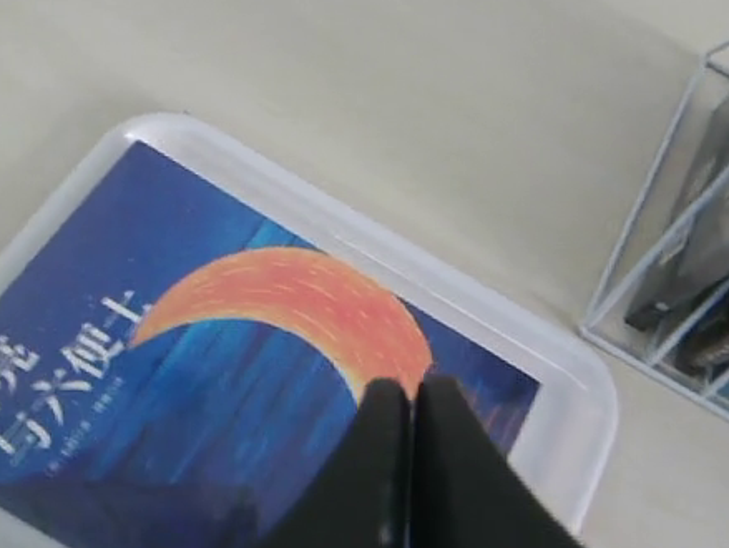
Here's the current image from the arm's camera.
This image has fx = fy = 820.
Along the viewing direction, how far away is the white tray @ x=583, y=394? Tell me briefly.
I'd estimate 36.7 centimetres.

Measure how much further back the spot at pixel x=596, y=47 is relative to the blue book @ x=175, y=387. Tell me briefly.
Around 10.9 centimetres deeper.

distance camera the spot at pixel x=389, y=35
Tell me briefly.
Somewhere near 42.3 centimetres.

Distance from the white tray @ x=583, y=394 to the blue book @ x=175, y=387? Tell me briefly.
About 17.6 centimetres apart.

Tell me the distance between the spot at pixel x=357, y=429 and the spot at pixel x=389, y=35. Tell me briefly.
Roughly 35.4 centimetres.

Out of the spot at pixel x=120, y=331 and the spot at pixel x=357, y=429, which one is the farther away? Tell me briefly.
The spot at pixel x=120, y=331 is deeper.

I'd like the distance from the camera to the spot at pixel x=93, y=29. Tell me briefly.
39.4 centimetres or so.

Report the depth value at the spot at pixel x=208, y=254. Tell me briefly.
The spot at pixel x=208, y=254 sits about 35.8 centimetres away.

